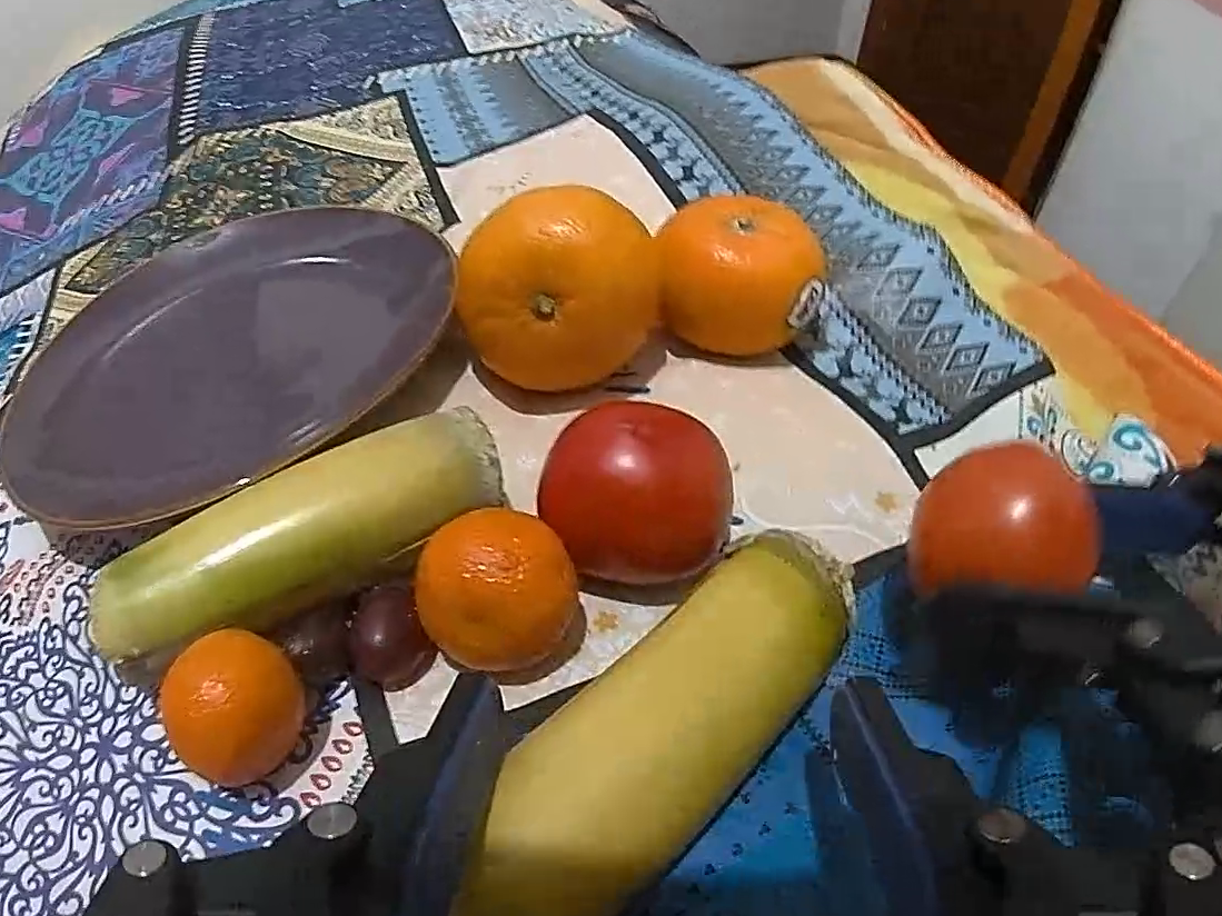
If the left and right halves of the photo were swapped, would the part of the patchwork cloth at pixel 190,122 end up in the right half? -> yes
If objects were handed over in order from the top of the image to the bottom, which of the red tomato at pixel 635,484 or the orange fruit at pixel 555,298 would be handed over first? -> the orange fruit
